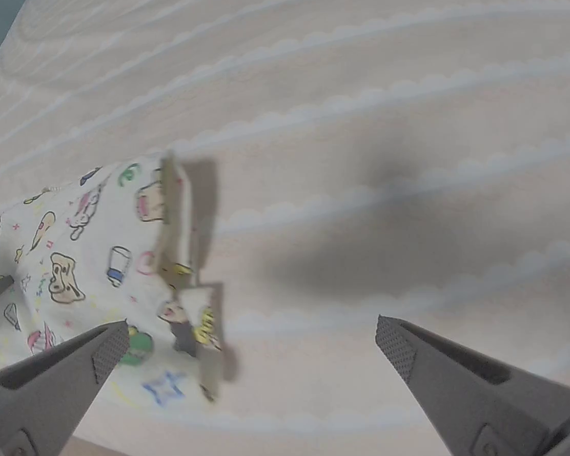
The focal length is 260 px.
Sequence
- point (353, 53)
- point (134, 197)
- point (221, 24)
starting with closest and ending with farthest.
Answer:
point (134, 197) → point (353, 53) → point (221, 24)

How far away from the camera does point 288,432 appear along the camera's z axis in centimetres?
16.8

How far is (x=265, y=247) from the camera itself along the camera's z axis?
0.19m

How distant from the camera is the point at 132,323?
0.572 feet

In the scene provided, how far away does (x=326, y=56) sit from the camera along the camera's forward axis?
20.4 centimetres

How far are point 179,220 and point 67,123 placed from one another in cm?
27.4

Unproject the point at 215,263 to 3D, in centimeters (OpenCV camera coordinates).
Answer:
(-5.2, 2.7, 19.6)

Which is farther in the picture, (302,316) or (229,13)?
(229,13)

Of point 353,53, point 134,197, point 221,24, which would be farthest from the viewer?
point 221,24

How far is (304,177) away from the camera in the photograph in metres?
0.19

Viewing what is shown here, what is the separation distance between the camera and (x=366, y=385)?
6.49 inches

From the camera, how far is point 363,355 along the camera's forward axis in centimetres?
16.8

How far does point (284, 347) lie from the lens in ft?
0.58

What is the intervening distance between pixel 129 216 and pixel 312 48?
212 millimetres

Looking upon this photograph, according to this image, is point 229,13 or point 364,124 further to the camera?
point 229,13

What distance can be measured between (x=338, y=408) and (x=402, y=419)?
1.75 inches

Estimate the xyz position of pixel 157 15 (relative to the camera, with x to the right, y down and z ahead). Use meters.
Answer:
(-0.168, -0.290, 0.266)

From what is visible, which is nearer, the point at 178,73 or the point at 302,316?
the point at 302,316

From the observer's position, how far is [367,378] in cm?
16.5

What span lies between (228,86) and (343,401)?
0.27m

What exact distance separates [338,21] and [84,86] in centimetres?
34.5

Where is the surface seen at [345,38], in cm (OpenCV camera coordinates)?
(6.0, -16.7, 20.3)

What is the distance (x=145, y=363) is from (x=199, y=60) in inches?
11.15
